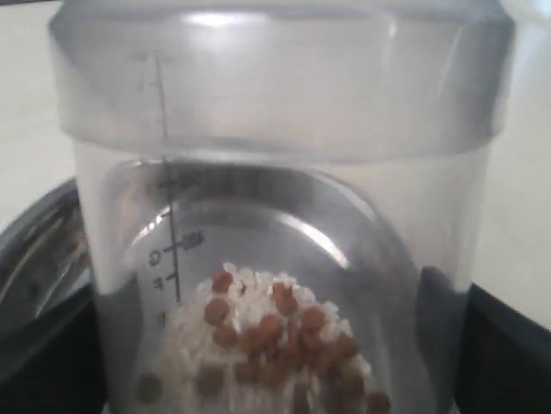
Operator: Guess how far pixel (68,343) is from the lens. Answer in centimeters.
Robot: approximately 8.1 cm
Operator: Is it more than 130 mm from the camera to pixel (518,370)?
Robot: no
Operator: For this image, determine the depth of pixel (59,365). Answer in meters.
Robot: approximately 0.077 m
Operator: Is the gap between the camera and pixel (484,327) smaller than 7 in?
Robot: yes
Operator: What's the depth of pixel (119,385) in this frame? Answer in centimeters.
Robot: approximately 10.3 cm
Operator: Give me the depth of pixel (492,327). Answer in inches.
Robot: approximately 3.4 in
